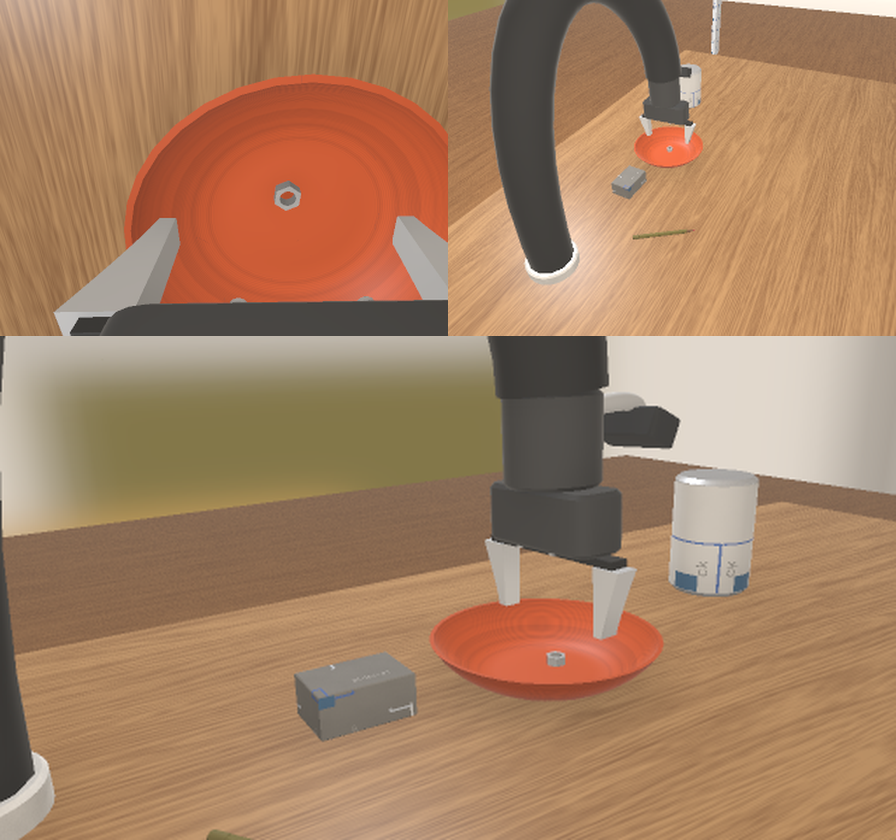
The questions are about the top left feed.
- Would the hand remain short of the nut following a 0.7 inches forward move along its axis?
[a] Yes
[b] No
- a
